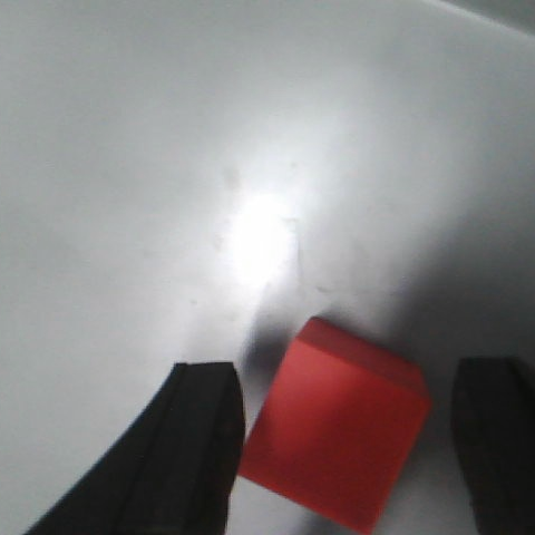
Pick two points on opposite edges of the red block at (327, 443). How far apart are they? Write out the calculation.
True size: about 4.9 cm
Edges: (299, 504), (375, 344)
Size in pixels = sqrt((375 - 299)^2 + (504 - 344)^2) = 177 px
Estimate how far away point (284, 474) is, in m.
0.129
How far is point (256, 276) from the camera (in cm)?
17.1
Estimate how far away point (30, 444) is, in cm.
17.9
